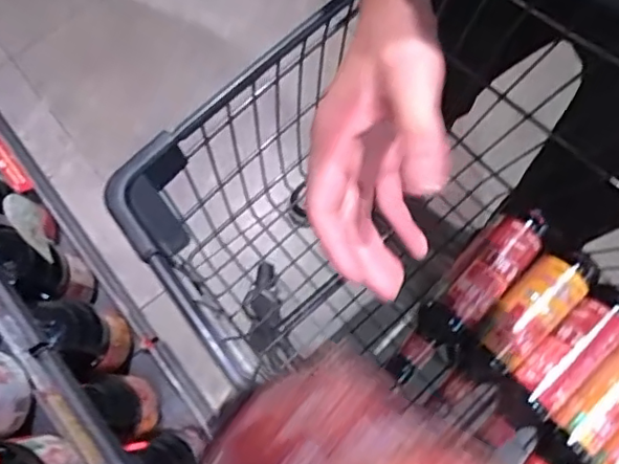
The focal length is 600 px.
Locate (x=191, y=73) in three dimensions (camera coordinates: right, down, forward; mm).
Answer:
(-253, -338, 1301)

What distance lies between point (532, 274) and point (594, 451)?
0.21 metres

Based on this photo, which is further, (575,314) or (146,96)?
(146,96)

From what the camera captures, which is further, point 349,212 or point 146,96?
point 146,96

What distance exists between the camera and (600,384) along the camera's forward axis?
0.67 meters

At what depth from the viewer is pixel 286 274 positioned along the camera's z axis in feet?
2.31

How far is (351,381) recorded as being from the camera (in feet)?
2.28

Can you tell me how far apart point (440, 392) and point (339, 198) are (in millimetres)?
423

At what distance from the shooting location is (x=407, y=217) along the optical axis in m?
0.36

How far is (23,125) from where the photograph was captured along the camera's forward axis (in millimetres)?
1250

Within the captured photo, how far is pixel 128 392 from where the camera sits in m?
0.89

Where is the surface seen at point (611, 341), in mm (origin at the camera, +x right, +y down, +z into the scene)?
(339, 124, 676)

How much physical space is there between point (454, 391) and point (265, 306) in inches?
9.16

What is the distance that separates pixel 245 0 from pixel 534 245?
0.93m

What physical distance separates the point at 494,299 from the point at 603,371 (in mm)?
149

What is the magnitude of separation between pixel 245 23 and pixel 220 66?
0.11 meters

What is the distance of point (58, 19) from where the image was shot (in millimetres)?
1318

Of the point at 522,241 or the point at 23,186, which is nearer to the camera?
the point at 522,241

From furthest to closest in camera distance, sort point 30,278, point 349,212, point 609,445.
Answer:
point 30,278 → point 609,445 → point 349,212

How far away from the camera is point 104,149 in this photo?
1.24 meters

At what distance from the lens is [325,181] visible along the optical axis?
317mm

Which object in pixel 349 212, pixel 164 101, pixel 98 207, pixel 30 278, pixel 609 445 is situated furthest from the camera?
pixel 164 101

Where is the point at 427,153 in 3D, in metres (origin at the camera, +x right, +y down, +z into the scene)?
(0.053, -0.035, 0.271)
